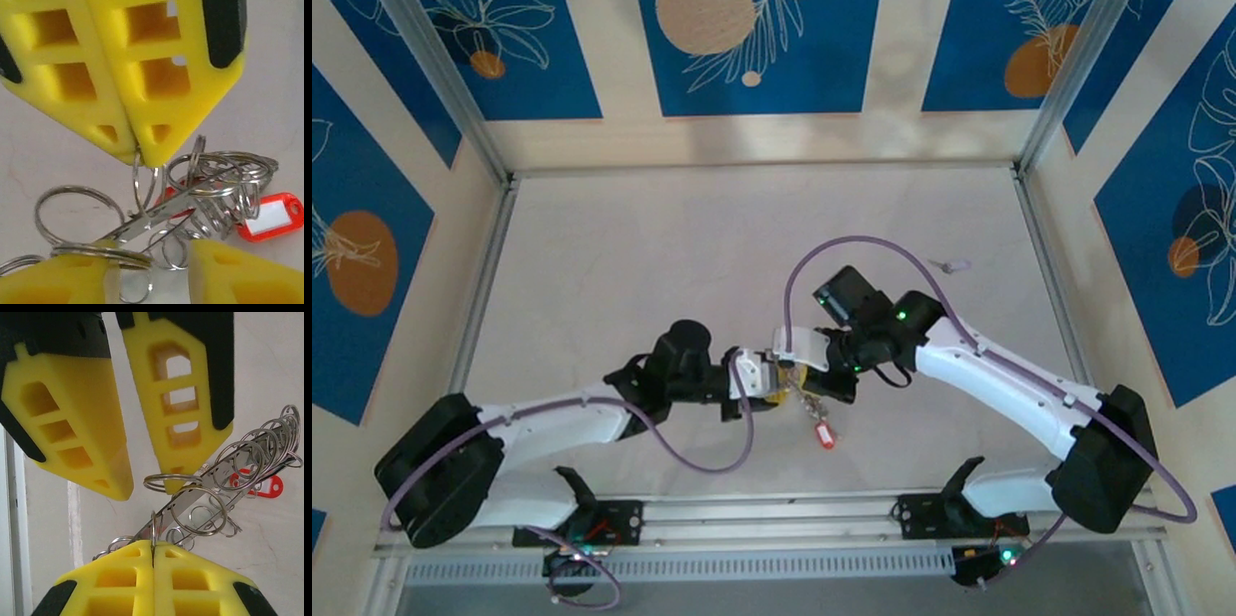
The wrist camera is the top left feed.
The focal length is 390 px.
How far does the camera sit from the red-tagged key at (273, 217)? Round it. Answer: ~21cm
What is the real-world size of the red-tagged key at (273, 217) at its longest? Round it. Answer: ~4cm
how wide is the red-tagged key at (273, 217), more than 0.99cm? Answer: yes
